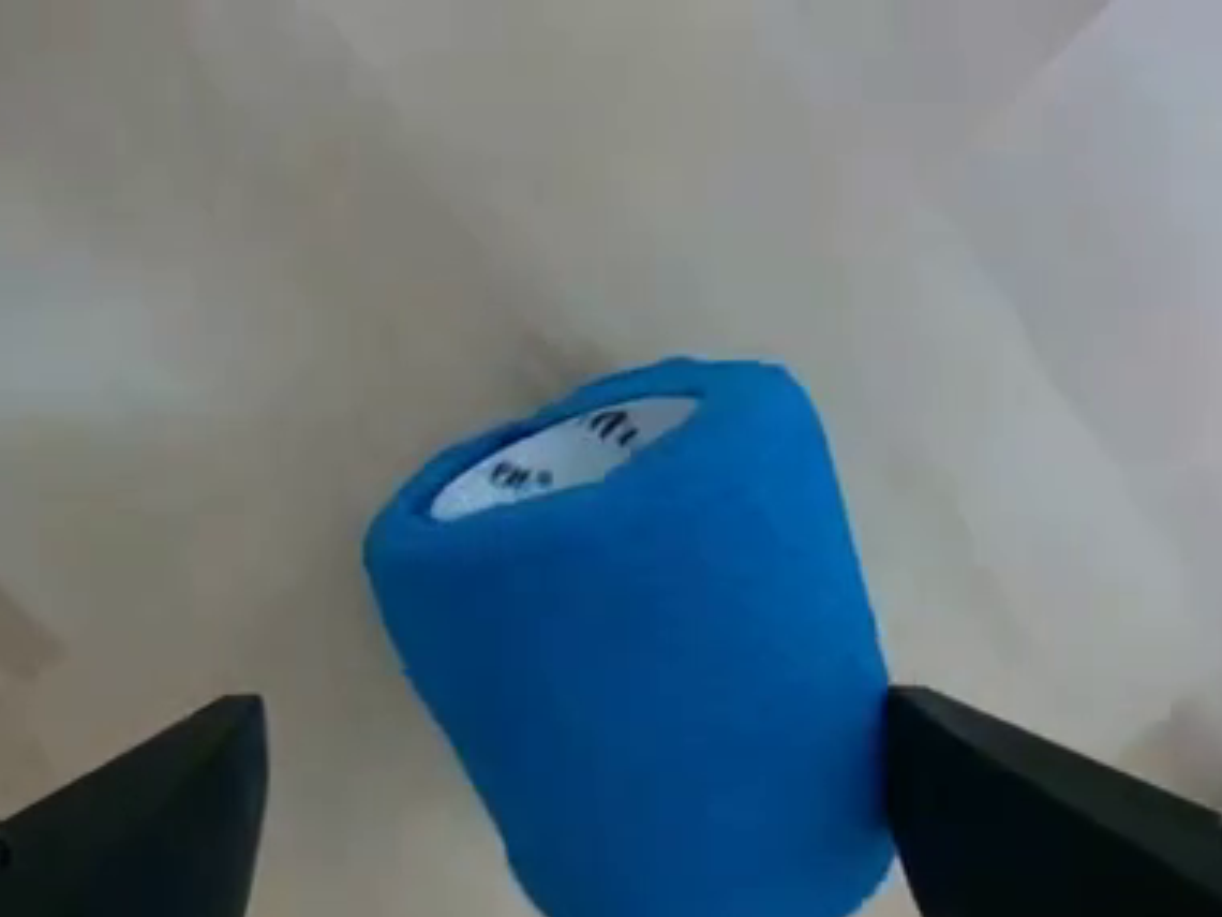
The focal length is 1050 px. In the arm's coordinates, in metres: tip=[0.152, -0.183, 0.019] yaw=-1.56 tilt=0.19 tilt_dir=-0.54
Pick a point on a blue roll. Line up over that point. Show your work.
Blue roll: at (612, 564)
Spot straight below the gripper: (597, 752)
Error right in the image ~ -0.002 m
Error up in the image ~ 0.022 m
Image right, in the arm's axes = (cos(yaw), sin(yaw)) = (cos(-1.56), sin(-1.56)) = (0.011, -1.000)
Image up, in the arm's axes = (-sin(yaw), cos(yaw)) = (1.000, 0.011)
Move = error right * image right + error up * image up = -0.002 * (0.011, -1.000) + 0.022 * (1.000, 0.011) = (0.022, 0.002) m
Target = tip + move = (0.152, -0.183) + (0.022, 0.002) = (0.174, -0.181) m
Distance to move = sqrt(0.022**2 + 0.002**2) = 0.022 m
Lined up to begin with (within 0.02 m)? 0.022 >= 0.02, so no
